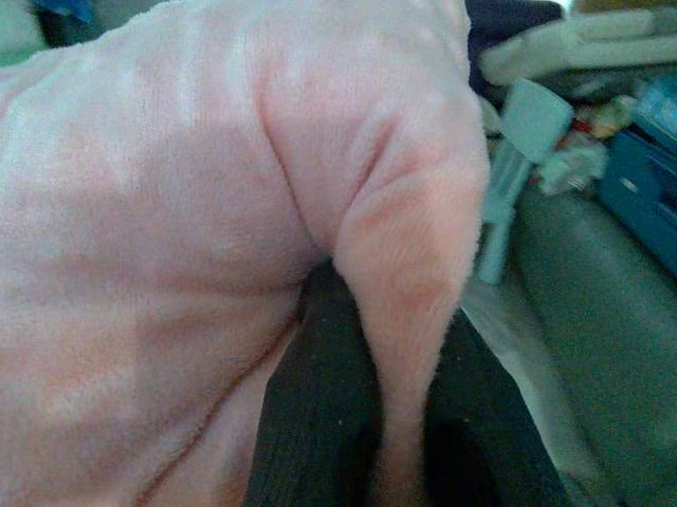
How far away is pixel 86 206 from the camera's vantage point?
8.3cm

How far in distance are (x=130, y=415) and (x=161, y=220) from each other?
1.46 inches

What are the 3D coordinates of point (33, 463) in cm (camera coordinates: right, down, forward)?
(-5.3, 3.6, 7.3)

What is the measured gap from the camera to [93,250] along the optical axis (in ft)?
0.272

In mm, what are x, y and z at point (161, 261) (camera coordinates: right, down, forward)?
(-35, 2, 84)

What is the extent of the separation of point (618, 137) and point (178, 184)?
1143mm

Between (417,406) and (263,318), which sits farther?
(263,318)

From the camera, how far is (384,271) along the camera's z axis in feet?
0.219

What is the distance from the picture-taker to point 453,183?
2.71 inches

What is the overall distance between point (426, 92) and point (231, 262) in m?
0.050

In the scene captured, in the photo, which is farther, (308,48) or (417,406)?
(308,48)

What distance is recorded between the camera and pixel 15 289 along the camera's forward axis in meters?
0.081

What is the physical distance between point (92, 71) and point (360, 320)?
0.281ft

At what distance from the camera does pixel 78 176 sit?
8.3cm

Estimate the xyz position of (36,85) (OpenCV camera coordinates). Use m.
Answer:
(-0.074, -0.041, 0.104)

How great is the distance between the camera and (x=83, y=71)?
100 millimetres

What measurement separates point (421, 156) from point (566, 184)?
3.928 feet

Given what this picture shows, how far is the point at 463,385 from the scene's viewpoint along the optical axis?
0.061 metres

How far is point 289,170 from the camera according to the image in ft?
0.274

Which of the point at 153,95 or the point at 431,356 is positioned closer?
the point at 431,356

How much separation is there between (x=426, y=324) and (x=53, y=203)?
74 millimetres
